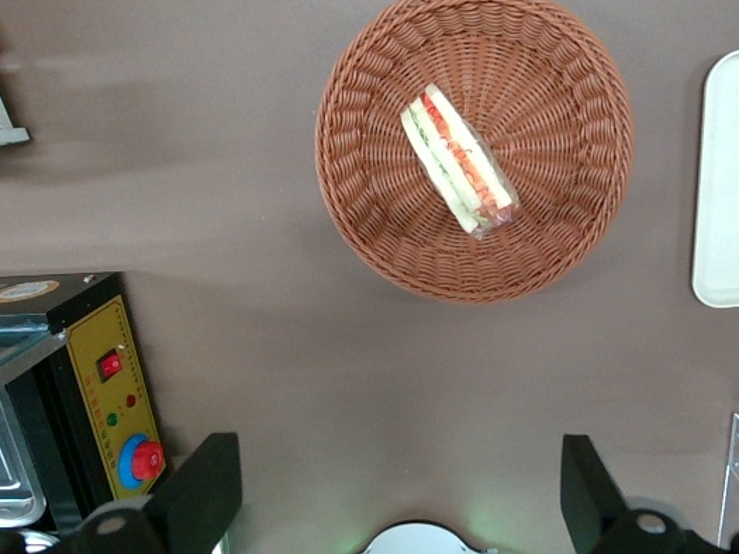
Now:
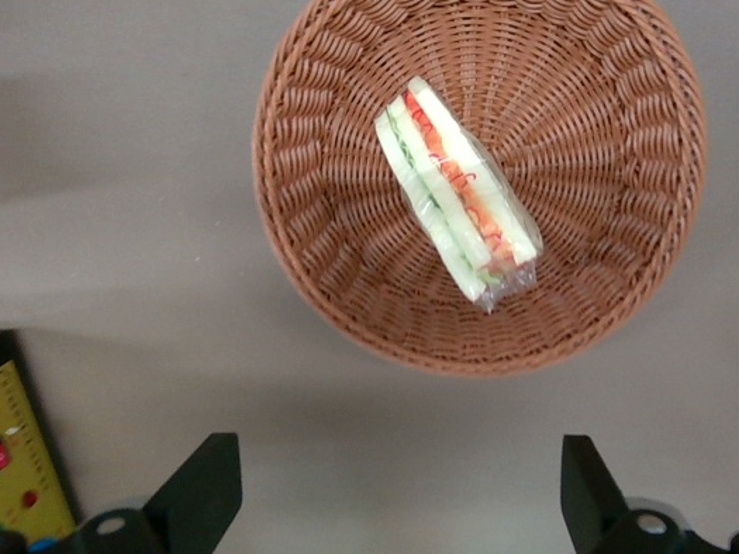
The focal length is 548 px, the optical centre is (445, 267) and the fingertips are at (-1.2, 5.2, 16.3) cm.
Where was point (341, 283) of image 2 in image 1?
[373, 233]
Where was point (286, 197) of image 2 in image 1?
[336, 168]
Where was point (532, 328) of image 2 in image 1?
[513, 269]
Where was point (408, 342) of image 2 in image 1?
[422, 277]
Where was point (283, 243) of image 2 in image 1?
[334, 201]
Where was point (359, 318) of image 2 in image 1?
[386, 259]
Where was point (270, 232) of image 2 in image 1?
[325, 193]
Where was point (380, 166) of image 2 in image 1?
[403, 148]
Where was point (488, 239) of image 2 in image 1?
[479, 192]
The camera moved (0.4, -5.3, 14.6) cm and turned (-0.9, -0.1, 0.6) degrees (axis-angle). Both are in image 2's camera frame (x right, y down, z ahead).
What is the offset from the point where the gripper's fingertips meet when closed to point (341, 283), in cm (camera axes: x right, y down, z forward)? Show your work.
Same point in image 1: (373, 233)
Lens distortion: small
Without the rotation = (373, 233) rotated by (0.9, 0.1, -0.6) degrees = (373, 225)
Parallax in y = 225 − 283 = -58 px
Pixels from centre = 225 − 267 = -42 px
Depth = (focal length × move down − pixels from centre × move ahead) ÷ parallax = (548 × (-5.3) − (-42) × 14.6) ÷ (-58) = (-2904.4 − (-613.2)) ÷ (-58) = -2291.2 ÷ (-58) = 39.5 cm
Right of the camera = (x − centre x) × depth ÷ focal length = (341 − 445) × 39.5 ÷ 548 = -7.5 cm
Down from the camera = (y − centre y) × depth ÷ focal length = (283 − 267) × 39.5 ÷ 548 = 1.2 cm
From the fingertips = (right, down, depth) − fingertips = (-7.5, 1.2, 39.5) − (-1.2, 5.2, 16.3) = (-6.3, -4.0, 23.2) cm
Would the fingertips close on that exact spot? no
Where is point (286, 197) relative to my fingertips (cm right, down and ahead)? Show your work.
Same point in image 1: (336, 168)
Lens distortion: small
Without the rotation = (336, 168) rotated by (0.9, 0.1, -0.6) degrees = (336, 160)
Parallax in x = 336 − 286 = 50 px
Pixels from centre = 336 − 445 = -109 px
Depth = (focal length × move right − pixels from centre × move ahead) ÷ parallax = (548 × 0.4 − (-109) × 14.6) ÷ 50 = (219.2 − (-1591.4)) ÷ 50 = 1810.6 ÷ 50 = 36.2 cm
Right of the camera = (x − centre x) × depth ÷ focal length = (286 − 445) × 36.2 ÷ 548 = -10.5 cm
Down from the camera = (y − centre y) × depth ÷ focal length = (197 − 267) × 36.2 ÷ 548 = -4.6 cm
From the fingertips = (right, down, depth) − fingertips = (-10.5, -4.6, 36.2) − (-1.2, 5.2, 16.3) = (-9.3, -9.8, 19.9) cm
Would the fingertips close on that exact spot? no
